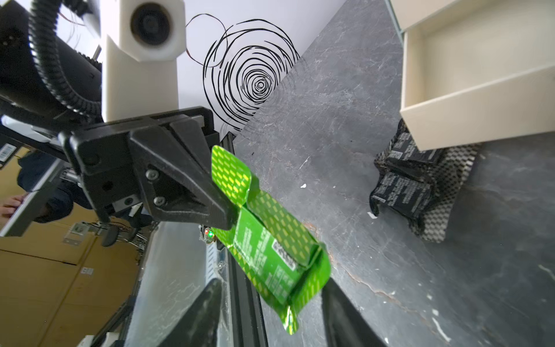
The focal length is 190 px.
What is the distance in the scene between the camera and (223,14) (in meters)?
0.522

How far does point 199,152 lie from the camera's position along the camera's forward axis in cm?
12.5

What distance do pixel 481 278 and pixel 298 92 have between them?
42.1cm

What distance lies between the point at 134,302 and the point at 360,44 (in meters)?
0.883

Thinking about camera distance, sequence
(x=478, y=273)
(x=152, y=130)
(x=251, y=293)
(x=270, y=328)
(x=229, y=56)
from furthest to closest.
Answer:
(x=229, y=56) → (x=251, y=293) → (x=270, y=328) → (x=478, y=273) → (x=152, y=130)

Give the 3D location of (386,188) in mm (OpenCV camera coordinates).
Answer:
(119, 15, 202)

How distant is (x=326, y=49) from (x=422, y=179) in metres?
0.399

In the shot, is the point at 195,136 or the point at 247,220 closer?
the point at 247,220

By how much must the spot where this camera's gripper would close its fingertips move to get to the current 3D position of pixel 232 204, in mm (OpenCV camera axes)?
(-22, -34, 14)

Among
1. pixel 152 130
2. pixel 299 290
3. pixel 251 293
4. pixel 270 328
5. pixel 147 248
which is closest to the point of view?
pixel 299 290

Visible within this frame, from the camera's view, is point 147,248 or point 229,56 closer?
point 229,56

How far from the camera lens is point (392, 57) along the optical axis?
0.994 feet

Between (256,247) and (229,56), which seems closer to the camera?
(256,247)

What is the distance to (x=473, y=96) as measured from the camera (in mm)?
109

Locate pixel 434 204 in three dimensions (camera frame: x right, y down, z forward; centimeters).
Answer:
(14.4, 2.6, 17.1)

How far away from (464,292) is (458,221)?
2.02 inches

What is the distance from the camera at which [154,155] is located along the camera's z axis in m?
0.115

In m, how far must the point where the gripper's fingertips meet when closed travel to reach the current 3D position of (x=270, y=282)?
0.003

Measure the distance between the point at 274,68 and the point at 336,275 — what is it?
1.916 feet

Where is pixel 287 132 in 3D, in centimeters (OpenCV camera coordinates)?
(3.5, -8.2, 42.4)

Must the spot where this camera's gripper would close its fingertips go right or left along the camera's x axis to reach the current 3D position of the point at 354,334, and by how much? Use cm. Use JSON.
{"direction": "right", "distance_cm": 2.6}

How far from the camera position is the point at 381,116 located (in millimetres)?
269

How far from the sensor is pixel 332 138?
1.040 ft

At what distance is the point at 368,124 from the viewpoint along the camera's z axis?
27.9 centimetres

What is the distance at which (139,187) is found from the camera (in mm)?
143

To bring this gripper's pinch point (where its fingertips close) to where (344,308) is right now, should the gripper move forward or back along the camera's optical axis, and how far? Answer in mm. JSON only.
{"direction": "back", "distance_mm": 24}

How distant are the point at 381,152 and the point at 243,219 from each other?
20.8 centimetres
